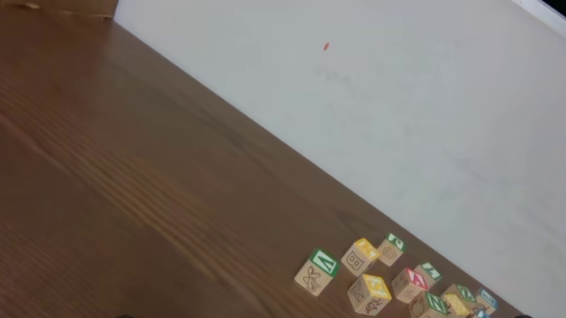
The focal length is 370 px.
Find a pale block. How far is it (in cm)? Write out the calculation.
Position in the image: (359, 257)
Edge pixels: (348, 268), (371, 245)
Span in the image = √((371 − 348)² + (268 − 245)²) = 33 px
True span ≈ 3.8 cm
Distance from the camera = focal length × true span ÷ span in the image = 370 × 3.8 ÷ 33 = 42.6 cm
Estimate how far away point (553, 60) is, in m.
0.496
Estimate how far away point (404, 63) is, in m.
0.546
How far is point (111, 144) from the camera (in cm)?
38.5
